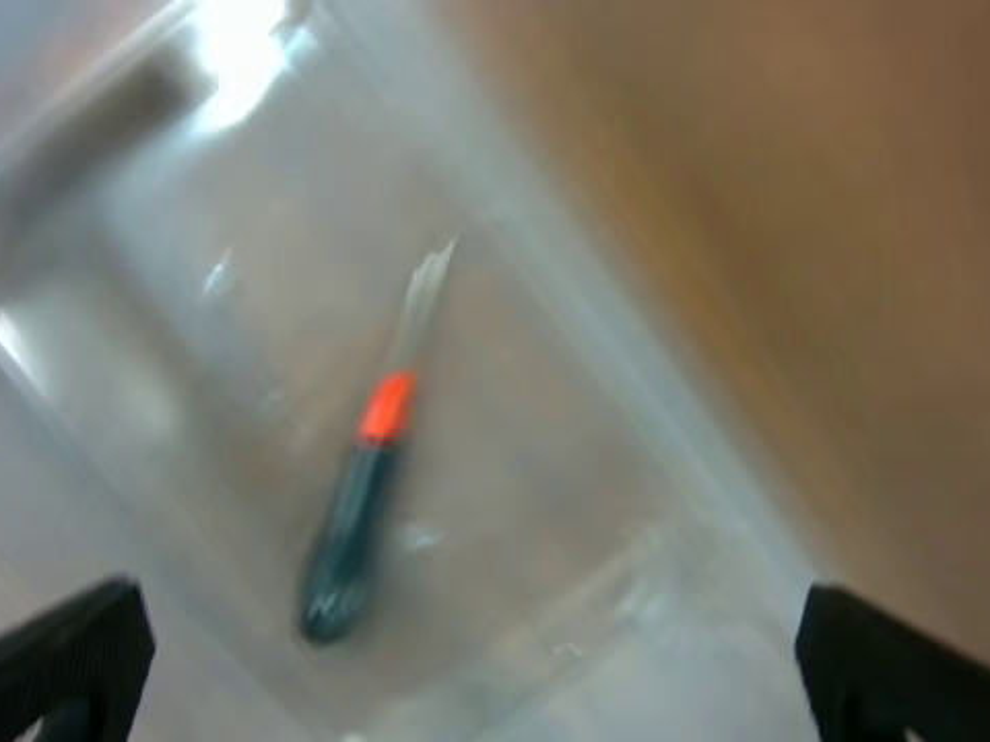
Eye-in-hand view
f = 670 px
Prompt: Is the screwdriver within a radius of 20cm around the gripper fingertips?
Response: Yes.

